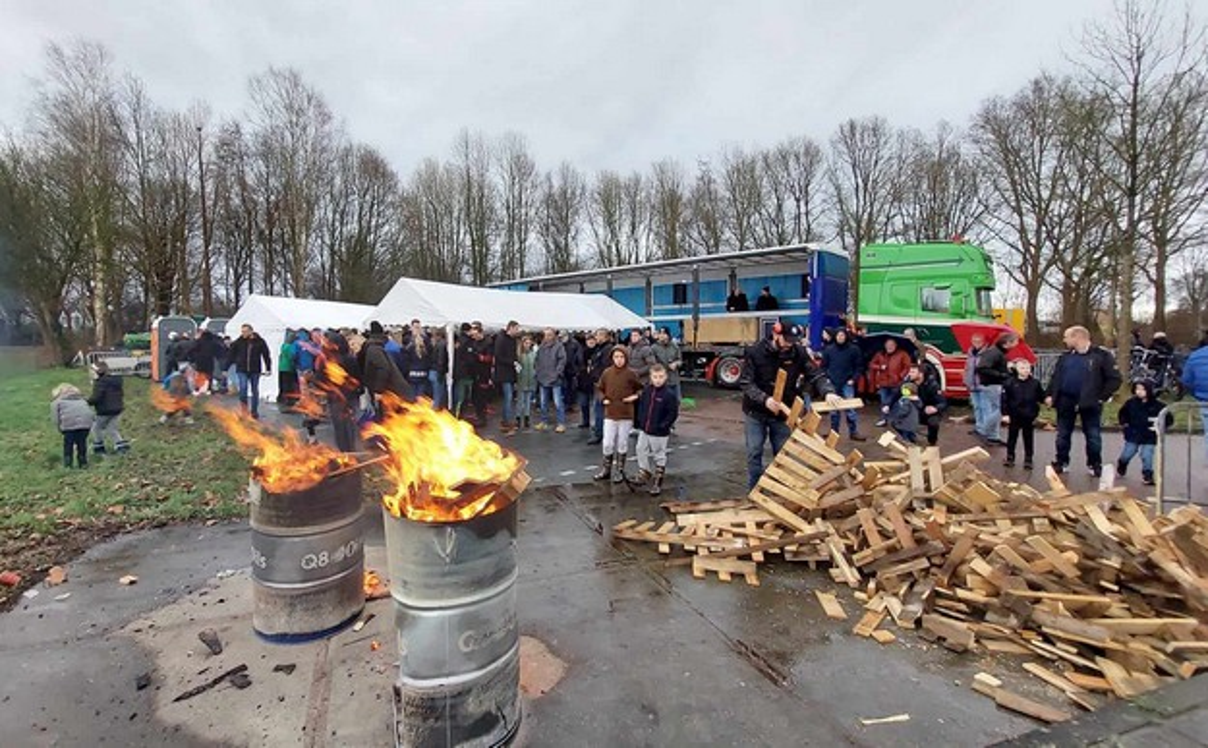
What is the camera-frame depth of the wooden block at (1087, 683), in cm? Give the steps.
Edges: (1065, 676), (1112, 687)
True size across the line of sight ≈ 25.4 cm
Size in the image = √((1112 − 1065)² + (687 − 676)²) = 48 px
Focal length ≈ 580 px
Depth = focal length × true size / size in the image = 580 × 25.4 / 48 = 306.9 cm
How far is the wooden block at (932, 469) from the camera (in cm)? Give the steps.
Edges: (929, 446), (937, 490)
True size across the line of sight ≈ 39.6 cm
Size in the image = √((937 − 929)² + (490 − 446)²) = 45 px
Depth = focal length × true size / size in the image = 580 × 39.6 / 45 = 510.4 cm
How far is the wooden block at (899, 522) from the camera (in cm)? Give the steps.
Edges: (888, 502), (912, 548)
True size across the line of sight ≈ 40.2 cm
Size in the image = √((912 − 888)² + (548 − 502)²) = 52 px
Depth = focal length × true size / size in the image = 580 × 40.2 / 52 = 448.4 cm
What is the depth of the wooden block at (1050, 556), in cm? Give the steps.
Edges: (1032, 535), (1076, 577)
True size across the line of sight ≈ 40.8 cm
Size in the image = √((1076 − 1032)² + (577 − 535)²) = 61 px
Depth = focal length × true size / size in the image = 580 × 40.8 / 61 = 387.9 cm
